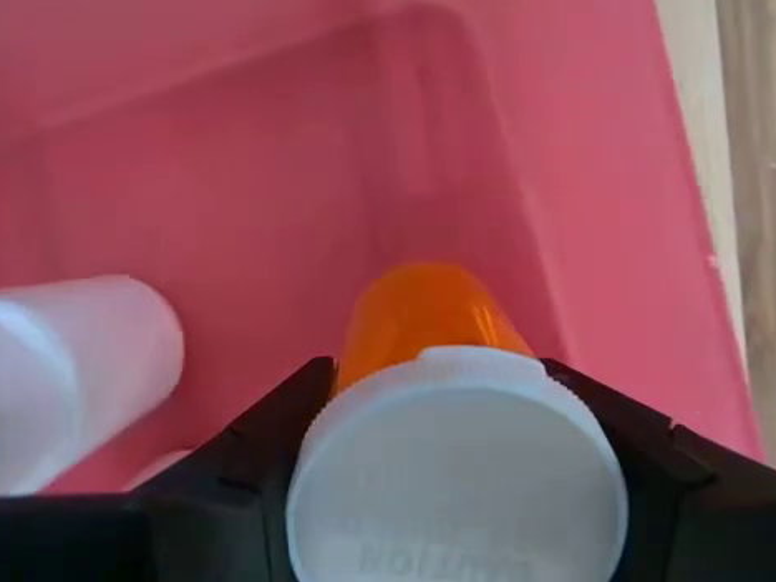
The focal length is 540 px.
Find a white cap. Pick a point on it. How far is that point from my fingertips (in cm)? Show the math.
Where the fingertips would meet: at (442, 377), depth ≈ 10.9 cm
White cap: at (456, 486), depth ≈ 6.5 cm
Forward = object depth - fingertip depth = 6.5 - 10.9 = -4.4 cm
Right of the fingertips ≈ -0.3 cm
Down from the fingertips ≈ 0.6 cm
Distance = sqrt(forward^2 + right^2 + down^2) = sqrt((-4.4)^2 + (-0.3)^2 + 0.6^2) = 4.5 cm
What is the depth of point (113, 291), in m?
0.13
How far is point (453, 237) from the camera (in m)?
0.14
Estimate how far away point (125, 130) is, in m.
0.14
